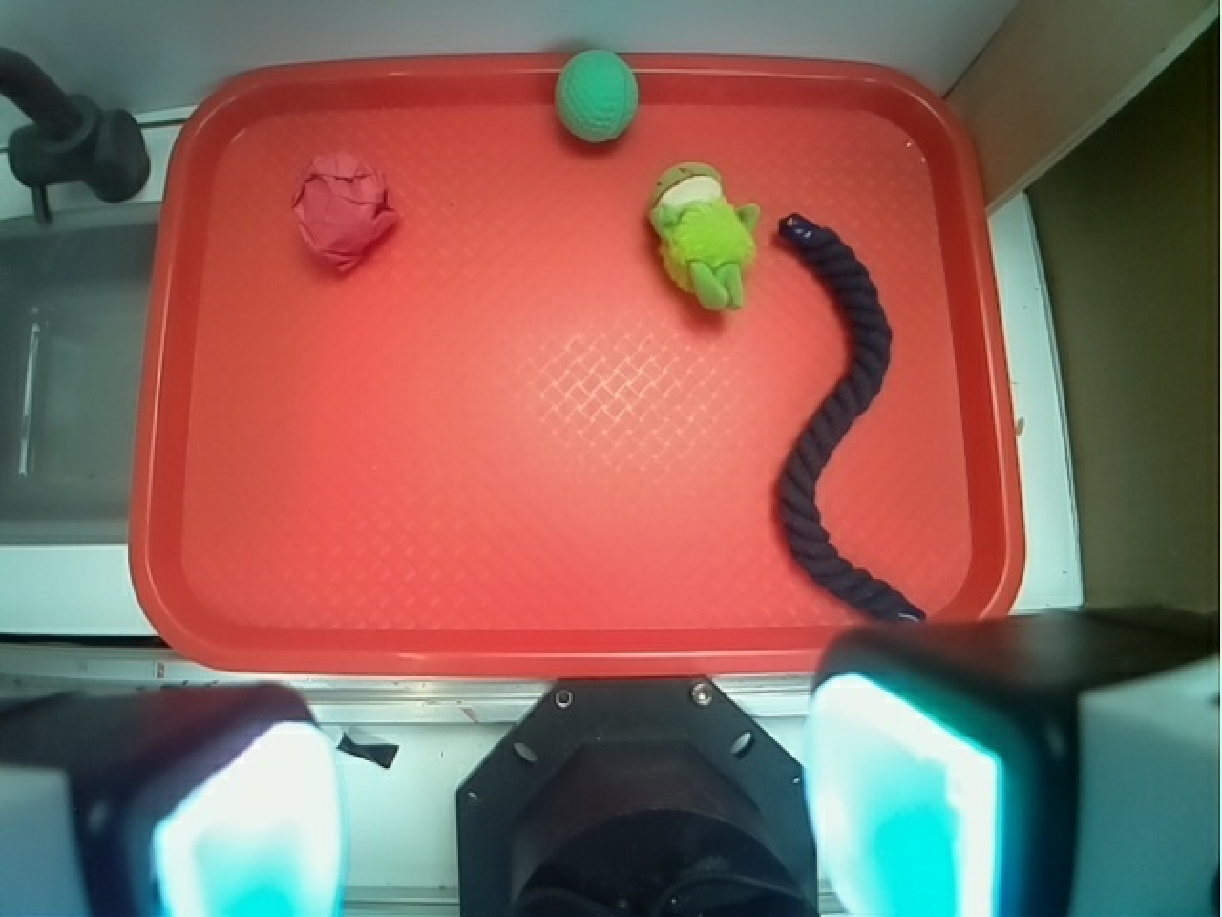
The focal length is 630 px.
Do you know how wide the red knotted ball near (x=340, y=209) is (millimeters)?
42
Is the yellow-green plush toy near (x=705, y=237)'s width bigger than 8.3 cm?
No
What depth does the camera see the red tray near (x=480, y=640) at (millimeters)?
283
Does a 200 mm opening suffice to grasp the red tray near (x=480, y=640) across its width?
No
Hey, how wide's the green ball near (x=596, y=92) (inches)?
1.6
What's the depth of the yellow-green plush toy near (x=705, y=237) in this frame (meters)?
0.283
